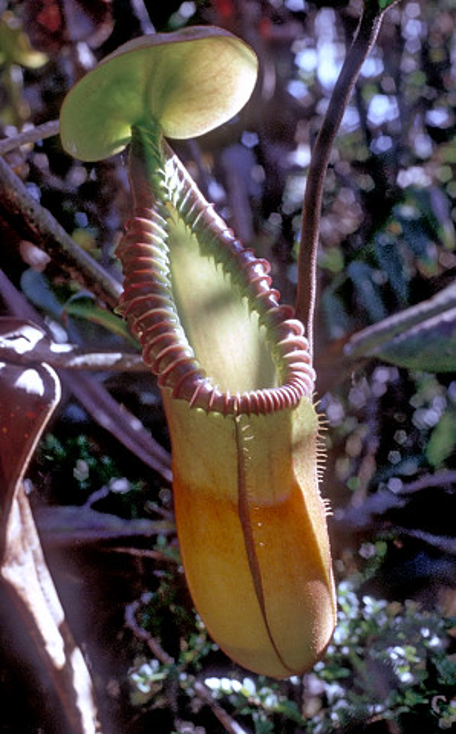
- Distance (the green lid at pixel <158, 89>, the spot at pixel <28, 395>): 4.9 inches.
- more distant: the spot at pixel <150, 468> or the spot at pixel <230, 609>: The spot at pixel <150, 468>.
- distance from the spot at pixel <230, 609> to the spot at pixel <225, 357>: 3.7 inches.
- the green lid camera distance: 15.1 inches.
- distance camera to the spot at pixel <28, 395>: 16.0 inches.
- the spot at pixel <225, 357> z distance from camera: 16.0 inches.
